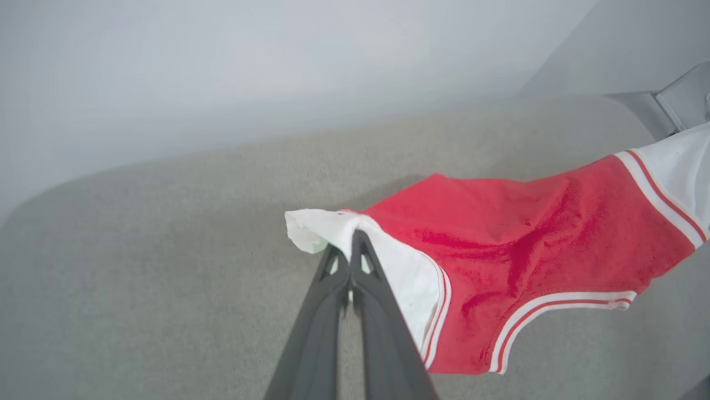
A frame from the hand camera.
Ranking point (402, 19) and point (579, 15) by depth, the farther comes out as point (579, 15).
The camera sees point (295, 195) at a depth of 35.8 cm.
Point (588, 83) sits 81.9 cm from the camera.
The distance between the lens and point (91, 340) is 27.0 cm.
Of point (214, 33) and point (255, 127), the one in front from the camera's view is point (214, 33).
